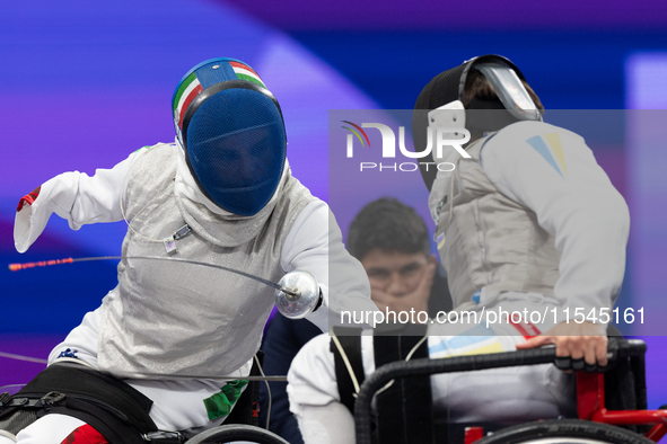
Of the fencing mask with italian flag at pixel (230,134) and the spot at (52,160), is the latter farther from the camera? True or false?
true

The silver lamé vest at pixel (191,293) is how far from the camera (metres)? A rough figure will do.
around 2.07 m

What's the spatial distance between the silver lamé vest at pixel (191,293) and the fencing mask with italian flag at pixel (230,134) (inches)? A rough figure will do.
around 14 in

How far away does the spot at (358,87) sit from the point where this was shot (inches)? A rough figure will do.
around 97 in

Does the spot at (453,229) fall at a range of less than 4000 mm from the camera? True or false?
true

